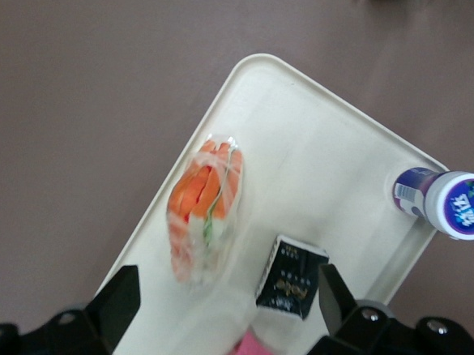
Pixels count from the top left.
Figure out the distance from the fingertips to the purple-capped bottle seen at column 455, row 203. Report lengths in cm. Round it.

It's 20cm.

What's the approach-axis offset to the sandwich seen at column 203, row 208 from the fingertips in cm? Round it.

Estimated 7cm.

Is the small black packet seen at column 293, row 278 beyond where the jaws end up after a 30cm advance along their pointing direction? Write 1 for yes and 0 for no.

0

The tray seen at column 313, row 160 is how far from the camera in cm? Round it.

Depth: 32cm.

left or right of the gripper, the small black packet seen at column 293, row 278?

I'm going with right.

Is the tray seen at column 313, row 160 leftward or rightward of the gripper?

Right!

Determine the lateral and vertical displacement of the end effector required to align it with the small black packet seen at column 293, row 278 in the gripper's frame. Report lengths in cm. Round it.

It's 5cm right and 8cm down in the gripper's frame.

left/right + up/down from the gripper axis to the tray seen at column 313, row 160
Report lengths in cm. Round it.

In the gripper's frame, pointing the fingers straight at the tray seen at column 313, row 160 calls for a shift of 7cm right and 3cm up.

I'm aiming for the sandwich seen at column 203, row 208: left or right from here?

I'd say left.

